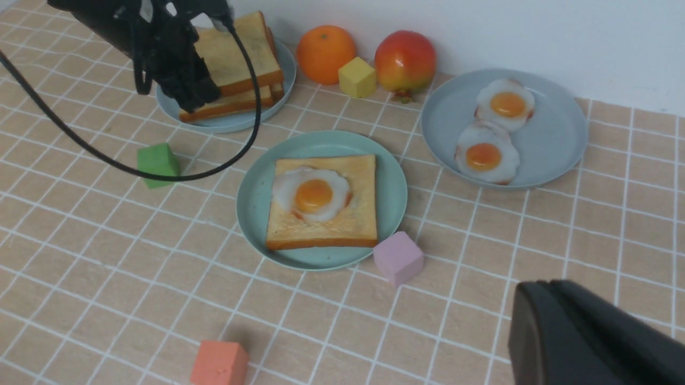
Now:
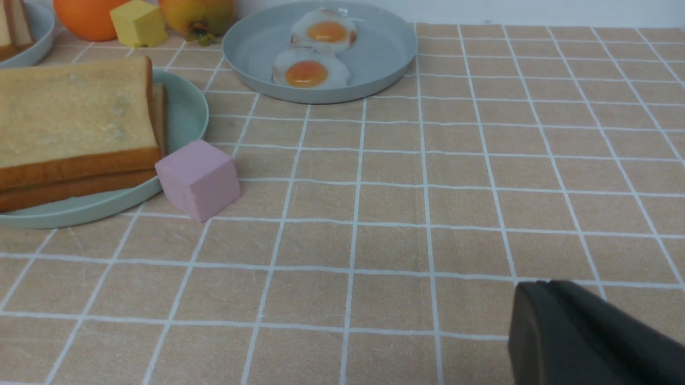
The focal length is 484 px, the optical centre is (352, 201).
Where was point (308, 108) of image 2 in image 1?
[480, 190]
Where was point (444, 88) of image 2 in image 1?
[600, 190]
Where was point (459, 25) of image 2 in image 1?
[633, 110]
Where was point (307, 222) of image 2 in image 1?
[467, 306]
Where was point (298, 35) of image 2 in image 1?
[483, 106]
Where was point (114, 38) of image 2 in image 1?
[336, 83]
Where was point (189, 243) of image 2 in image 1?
[387, 303]
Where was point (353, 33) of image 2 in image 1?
[531, 110]
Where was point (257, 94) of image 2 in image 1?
[441, 167]
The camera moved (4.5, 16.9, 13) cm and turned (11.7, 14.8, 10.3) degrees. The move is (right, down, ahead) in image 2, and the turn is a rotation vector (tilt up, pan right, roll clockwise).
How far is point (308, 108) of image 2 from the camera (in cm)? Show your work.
Match in image 1: (480, 190)
Lens distortion: small
Without the rotation = (480, 190) rotated by (-11.7, -14.8, -10.3) degrees = (358, 277)
Shift in y = 277 - 108 = 169 px
Pixels from centre = 277 - 201 = 76 px
Depth = (focal length · move down - pixels from centre · move ahead) / shift = (484 · 16.9 - 76 · 13) / 169 = (8179.6 - 988) / 169 = 7191.6 / 169 = 42.6 cm
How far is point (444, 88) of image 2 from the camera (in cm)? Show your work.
Match in image 1: (600, 190)
Lens distortion: small
Without the rotation = (600, 190) rotated by (-11.7, -14.8, -10.3) degrees = (462, 256)
Shift in y = 256 - 88 = 168 px
Pixels from centre = 256 - 201 = 55 px
Depth = (focal length · move down - pixels from centre · move ahead) / shift = (484 · 16.9 - 55 · 13) / 168 = (8179.6 - 715) / 168 = 7464.6 / 168 = 44.4 cm
